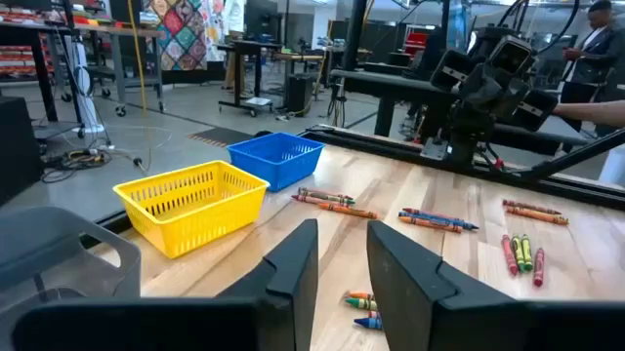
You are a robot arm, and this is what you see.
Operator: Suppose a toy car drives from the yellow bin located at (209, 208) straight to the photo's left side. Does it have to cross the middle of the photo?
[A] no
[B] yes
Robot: [A] no
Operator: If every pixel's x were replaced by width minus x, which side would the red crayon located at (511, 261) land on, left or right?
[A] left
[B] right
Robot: [A] left
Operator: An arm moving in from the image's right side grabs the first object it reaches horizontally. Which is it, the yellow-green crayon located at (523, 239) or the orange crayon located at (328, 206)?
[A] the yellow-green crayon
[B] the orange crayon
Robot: [A] the yellow-green crayon
